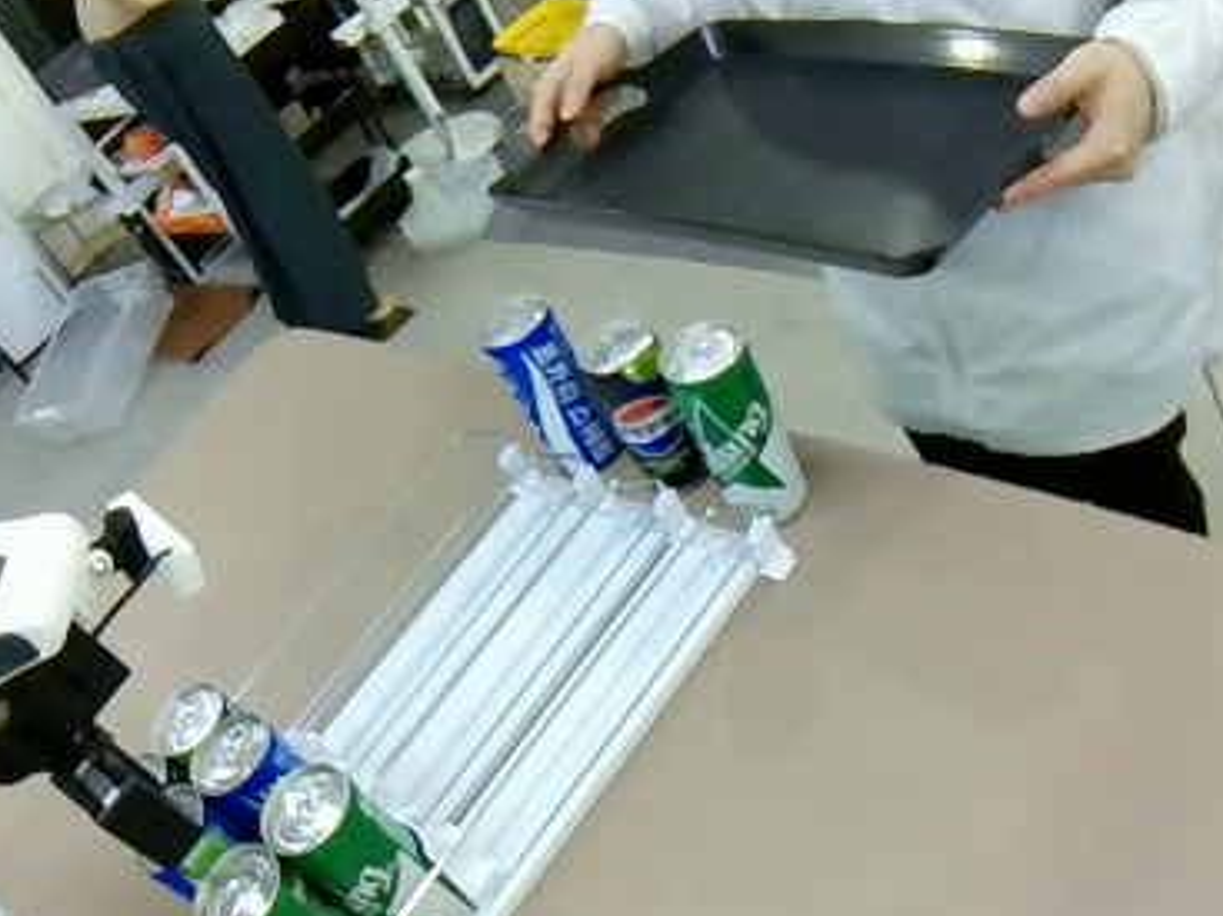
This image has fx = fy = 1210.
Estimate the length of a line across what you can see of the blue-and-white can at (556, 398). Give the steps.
True size ≈ 13.5 cm
Opposite edges: (503, 303), (596, 469)
Size in the image = √((596 - 503)² + (469 - 303)²) = 190 px
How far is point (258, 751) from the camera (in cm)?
61.7
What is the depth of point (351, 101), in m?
3.295
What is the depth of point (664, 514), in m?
0.764
